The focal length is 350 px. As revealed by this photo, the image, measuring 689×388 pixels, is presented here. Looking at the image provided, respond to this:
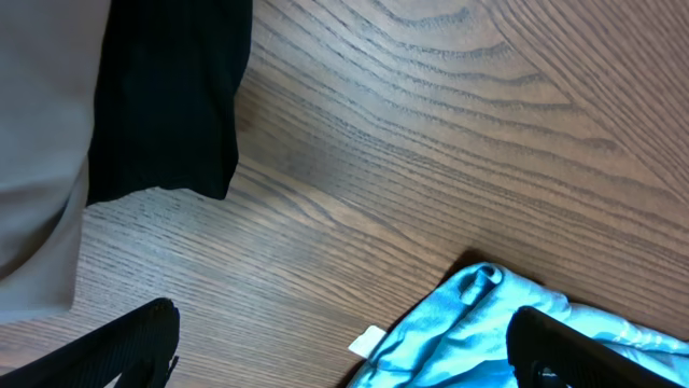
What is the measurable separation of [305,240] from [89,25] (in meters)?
0.153

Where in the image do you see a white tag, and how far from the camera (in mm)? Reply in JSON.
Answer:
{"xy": [366, 342], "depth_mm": 255}

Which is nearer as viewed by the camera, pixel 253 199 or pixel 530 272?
pixel 253 199

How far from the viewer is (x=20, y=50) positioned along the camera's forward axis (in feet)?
0.219

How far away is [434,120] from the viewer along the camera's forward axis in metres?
0.198

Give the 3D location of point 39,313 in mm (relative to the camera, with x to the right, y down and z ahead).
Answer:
(-84, 33, 95)

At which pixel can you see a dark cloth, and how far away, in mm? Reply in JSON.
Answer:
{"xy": [167, 97], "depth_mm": 106}

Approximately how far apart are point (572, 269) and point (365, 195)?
0.622 ft

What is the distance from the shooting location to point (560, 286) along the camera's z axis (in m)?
0.279

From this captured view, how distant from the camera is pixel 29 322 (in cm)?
19.3

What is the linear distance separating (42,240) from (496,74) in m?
0.211

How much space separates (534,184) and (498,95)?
0.071 metres

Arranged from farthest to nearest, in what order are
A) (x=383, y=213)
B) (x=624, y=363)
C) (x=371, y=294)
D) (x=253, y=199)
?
(x=371, y=294), (x=383, y=213), (x=253, y=199), (x=624, y=363)

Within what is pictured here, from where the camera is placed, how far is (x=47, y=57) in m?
0.072

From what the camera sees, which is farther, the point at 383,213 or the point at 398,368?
the point at 398,368

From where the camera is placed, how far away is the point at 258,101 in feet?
0.570

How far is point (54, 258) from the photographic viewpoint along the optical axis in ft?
0.311

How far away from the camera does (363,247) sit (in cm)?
22.2

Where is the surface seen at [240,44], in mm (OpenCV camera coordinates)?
(-40, -56, 131)
